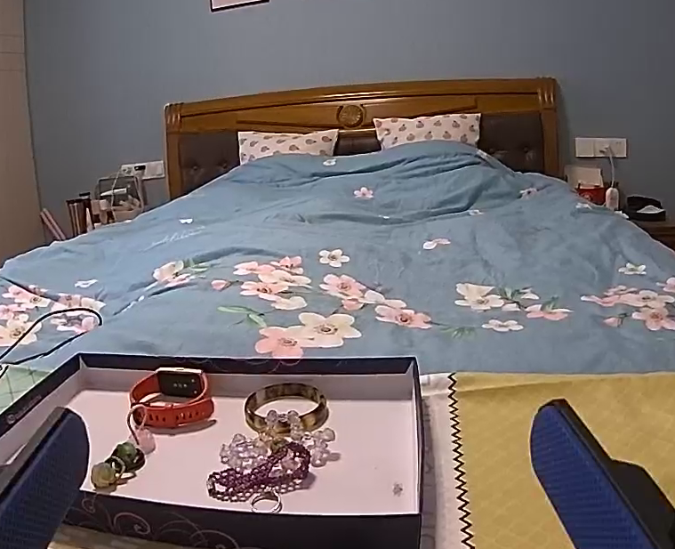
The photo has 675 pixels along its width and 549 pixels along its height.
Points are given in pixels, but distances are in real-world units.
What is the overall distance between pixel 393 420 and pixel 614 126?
2334 millimetres

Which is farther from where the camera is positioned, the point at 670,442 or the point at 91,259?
the point at 91,259

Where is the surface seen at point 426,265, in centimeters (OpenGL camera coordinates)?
(18.0, 1.7, -109.7)

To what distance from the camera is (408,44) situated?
228.1 cm

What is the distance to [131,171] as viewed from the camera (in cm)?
265.4

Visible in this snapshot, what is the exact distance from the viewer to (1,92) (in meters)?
2.435

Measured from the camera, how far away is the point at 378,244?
1219 millimetres

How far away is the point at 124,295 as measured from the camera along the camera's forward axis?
1059 millimetres

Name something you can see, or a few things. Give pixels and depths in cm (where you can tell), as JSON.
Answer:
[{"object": "tortoiseshell bangle", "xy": [286, 407]}, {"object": "purple bead bracelet", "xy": [264, 470]}, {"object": "dark blue tray", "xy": [251, 526], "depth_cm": 25.6}, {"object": "red smartwatch", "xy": [172, 397]}, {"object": "green bead charm", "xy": [117, 464], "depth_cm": 33.4}]

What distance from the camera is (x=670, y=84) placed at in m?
2.099

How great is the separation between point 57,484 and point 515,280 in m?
0.993

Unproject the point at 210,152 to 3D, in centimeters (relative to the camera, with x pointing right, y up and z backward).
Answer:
(-58.9, 56.7, -245.6)

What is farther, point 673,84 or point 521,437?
point 673,84

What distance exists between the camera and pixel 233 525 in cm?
25.8

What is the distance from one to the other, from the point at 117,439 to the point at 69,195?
2811 mm

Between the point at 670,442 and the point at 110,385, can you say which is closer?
the point at 670,442

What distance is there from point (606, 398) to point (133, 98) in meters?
2.712

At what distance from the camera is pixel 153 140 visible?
2609 mm
